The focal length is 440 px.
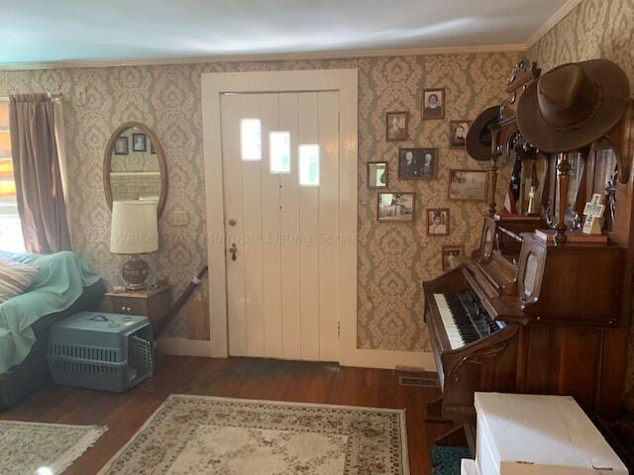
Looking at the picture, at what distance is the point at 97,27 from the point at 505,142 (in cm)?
242

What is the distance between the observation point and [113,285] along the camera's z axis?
3613mm

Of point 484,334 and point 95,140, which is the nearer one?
point 484,334

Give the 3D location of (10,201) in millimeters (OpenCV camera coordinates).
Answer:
(-2528, -298, 3613)

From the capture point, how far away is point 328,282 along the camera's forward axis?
10.8ft

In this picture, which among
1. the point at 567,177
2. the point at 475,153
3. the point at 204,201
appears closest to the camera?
the point at 567,177

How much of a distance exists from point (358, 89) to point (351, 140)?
1.14ft

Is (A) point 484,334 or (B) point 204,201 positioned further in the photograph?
(B) point 204,201

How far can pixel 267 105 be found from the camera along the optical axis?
3189mm

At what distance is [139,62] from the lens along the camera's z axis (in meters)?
3.27

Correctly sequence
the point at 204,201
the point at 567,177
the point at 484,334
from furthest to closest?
the point at 204,201, the point at 484,334, the point at 567,177

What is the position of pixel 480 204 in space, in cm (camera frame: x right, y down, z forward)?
(114, -23, 304)

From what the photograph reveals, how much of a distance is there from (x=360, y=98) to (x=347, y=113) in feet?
0.45

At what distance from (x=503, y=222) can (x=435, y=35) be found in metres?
1.26

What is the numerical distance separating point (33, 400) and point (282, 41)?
280 cm

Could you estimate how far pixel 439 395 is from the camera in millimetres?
2842

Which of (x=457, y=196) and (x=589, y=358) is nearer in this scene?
(x=589, y=358)

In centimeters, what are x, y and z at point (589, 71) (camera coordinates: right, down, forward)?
(98, -60, 158)

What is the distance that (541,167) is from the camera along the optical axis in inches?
95.1

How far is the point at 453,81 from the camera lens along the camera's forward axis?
297 centimetres

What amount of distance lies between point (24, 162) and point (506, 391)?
364 centimetres

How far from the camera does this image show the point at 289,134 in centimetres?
319

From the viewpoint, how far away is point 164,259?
348 cm
